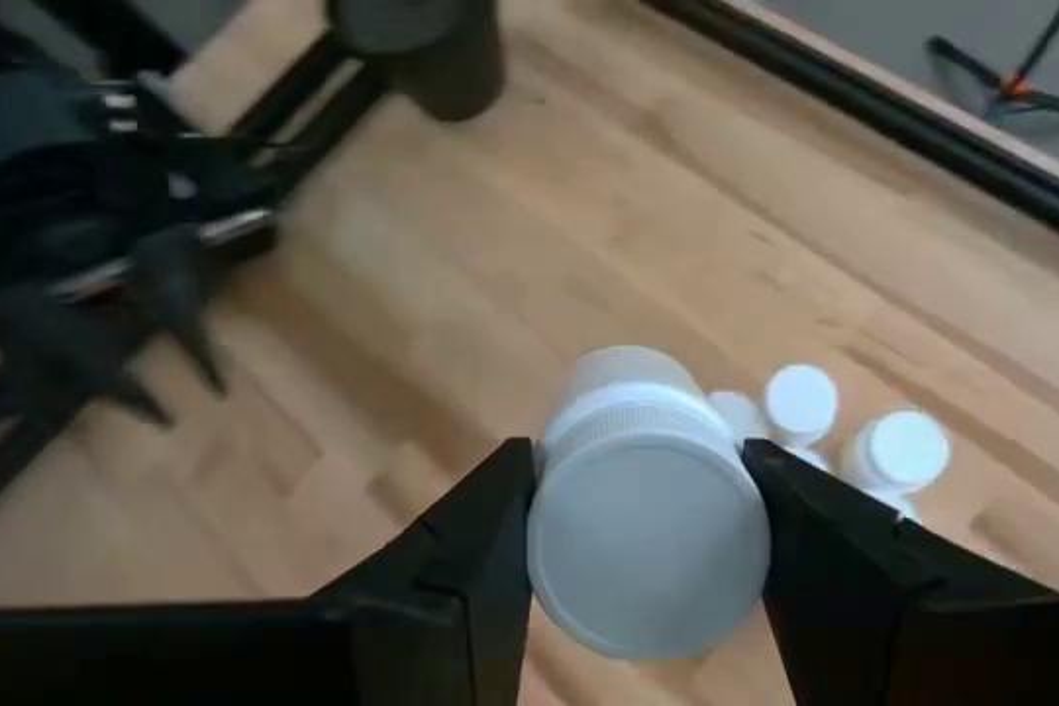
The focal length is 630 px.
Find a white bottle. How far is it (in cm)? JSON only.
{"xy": [648, 489], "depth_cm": 8.8}
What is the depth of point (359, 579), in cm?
6.2
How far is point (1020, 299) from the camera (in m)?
0.382
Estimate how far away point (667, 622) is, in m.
0.091
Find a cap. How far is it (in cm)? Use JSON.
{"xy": [659, 540], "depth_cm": 8.9}
